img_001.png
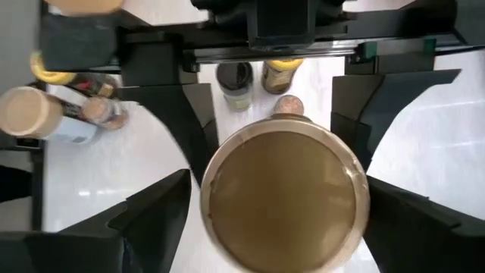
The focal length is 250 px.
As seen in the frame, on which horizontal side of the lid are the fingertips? Right
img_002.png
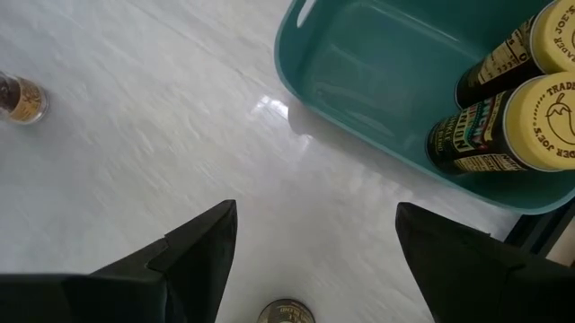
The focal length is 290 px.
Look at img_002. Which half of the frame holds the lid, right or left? Right
